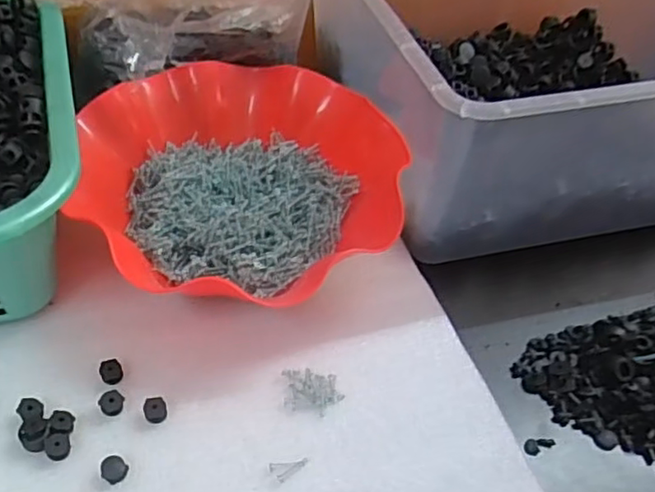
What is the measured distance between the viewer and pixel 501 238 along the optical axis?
1.537 ft

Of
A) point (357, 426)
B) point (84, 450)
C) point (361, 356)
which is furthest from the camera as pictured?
point (361, 356)

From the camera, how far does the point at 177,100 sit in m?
0.481

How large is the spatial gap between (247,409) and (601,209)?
293mm

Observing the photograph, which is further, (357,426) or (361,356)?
(361,356)

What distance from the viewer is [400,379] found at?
1.216ft

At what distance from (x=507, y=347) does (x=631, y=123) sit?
148 mm

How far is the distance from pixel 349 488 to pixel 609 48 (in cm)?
47.6

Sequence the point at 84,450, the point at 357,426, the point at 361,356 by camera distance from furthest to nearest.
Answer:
the point at 361,356 > the point at 357,426 > the point at 84,450

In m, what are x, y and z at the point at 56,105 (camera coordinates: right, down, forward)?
(-0.167, -0.083, 0.376)

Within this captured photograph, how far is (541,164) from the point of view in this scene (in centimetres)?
41.7

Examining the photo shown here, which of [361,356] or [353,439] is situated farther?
[361,356]

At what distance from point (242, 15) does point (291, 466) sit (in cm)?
32.3

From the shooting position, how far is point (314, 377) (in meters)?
0.365

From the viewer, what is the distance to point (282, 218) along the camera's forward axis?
426mm

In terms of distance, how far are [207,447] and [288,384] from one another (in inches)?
2.46

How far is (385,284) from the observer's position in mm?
429

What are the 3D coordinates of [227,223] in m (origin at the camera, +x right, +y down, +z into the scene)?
(-0.069, -0.012, 0.412)

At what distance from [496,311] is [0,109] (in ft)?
1.257

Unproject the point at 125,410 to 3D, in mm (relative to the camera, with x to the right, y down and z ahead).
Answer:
(-118, 95, 334)

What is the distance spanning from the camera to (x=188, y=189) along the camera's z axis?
432 millimetres

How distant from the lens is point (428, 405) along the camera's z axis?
35.7cm
